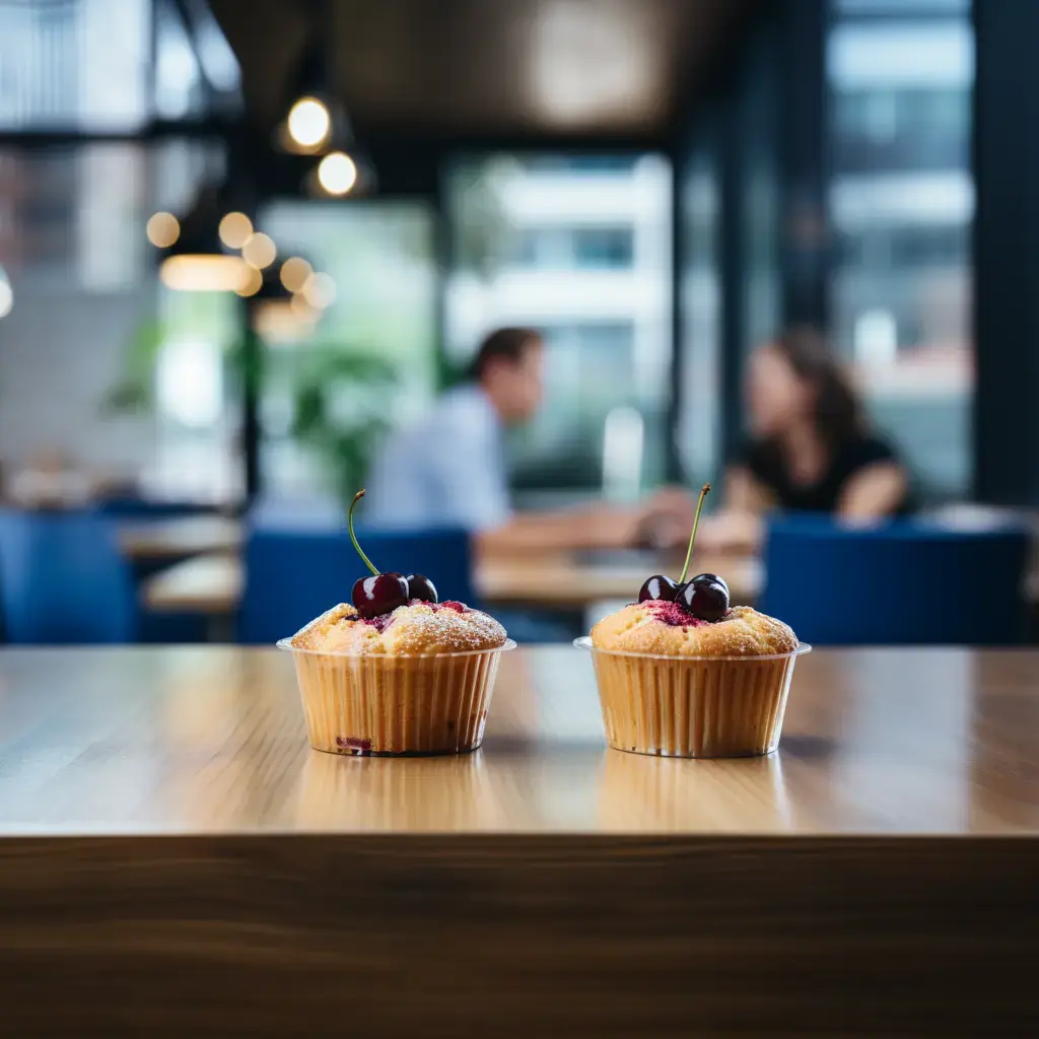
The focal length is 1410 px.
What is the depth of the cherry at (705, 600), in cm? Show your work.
Endpoints: (676, 598), (729, 598)
True span ≈ 3.7 cm
Apparent span = 729 - 676 = 53 px
Distance = focal length × true span / apparent span = 1410 × 3.7 / 53 = 98.4 cm
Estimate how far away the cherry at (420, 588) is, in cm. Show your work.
Endpoints: (408, 590), (436, 590)
True span ≈ 2.1 cm
Apparent span = 436 - 408 = 28 px
Distance = focal length × true span / apparent span = 1410 × 2.1 / 28 = 105.8 cm
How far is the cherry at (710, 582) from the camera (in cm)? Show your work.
Endpoints: (691, 579), (729, 590)
True span ≈ 2.8 cm
Apparent span = √((729 - 691)² + (590 - 579)²) = 40 px
Distance = focal length × true span / apparent span = 1410 × 2.8 / 40 = 98.7 cm
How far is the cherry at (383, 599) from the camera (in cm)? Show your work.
Endpoints: (351, 596), (408, 596)
True span ≈ 4.1 cm
Apparent span = 408 - 351 = 57 px
Distance = focal length × true span / apparent span = 1410 × 4.1 / 57 = 101.4 cm
